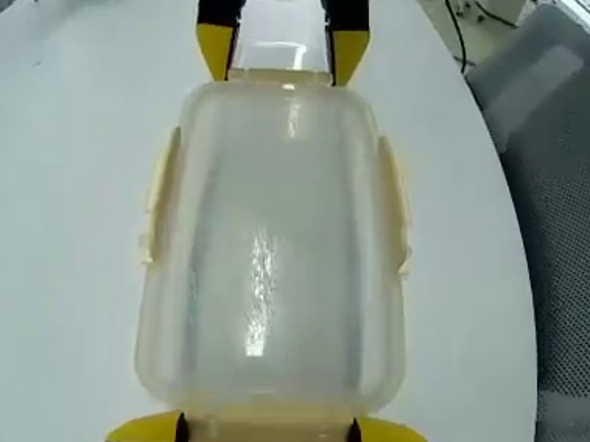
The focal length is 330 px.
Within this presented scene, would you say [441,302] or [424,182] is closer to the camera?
[441,302]

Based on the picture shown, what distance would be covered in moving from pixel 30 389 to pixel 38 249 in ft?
0.372

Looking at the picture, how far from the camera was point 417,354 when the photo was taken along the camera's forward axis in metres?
0.193

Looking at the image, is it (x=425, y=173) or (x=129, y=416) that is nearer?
(x=129, y=416)

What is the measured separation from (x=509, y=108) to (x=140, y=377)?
45.2 cm

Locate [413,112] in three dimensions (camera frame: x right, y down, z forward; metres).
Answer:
(0.119, -0.111, 0.305)

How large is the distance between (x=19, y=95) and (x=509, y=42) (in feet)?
2.105

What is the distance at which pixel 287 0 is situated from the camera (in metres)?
0.423

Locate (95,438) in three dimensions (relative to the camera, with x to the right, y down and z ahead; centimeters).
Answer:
(-12.7, 13.6, 14.8)

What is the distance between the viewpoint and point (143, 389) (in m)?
0.167

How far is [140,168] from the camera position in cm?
24.9

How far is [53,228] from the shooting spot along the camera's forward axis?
21.8 cm

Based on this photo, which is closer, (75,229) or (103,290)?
(103,290)

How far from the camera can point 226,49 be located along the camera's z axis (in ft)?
0.527

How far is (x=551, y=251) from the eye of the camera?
0.278 m

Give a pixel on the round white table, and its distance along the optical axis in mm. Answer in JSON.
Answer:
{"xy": [11, 268], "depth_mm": 198}

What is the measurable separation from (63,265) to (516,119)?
19.17 inches

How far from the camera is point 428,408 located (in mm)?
175
